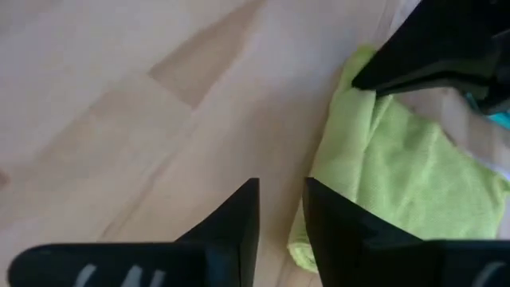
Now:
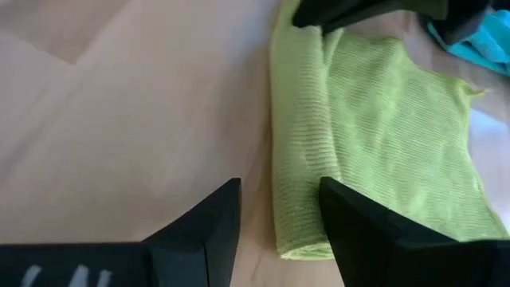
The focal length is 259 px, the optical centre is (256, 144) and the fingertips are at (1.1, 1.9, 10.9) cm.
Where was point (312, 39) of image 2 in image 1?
[366, 100]
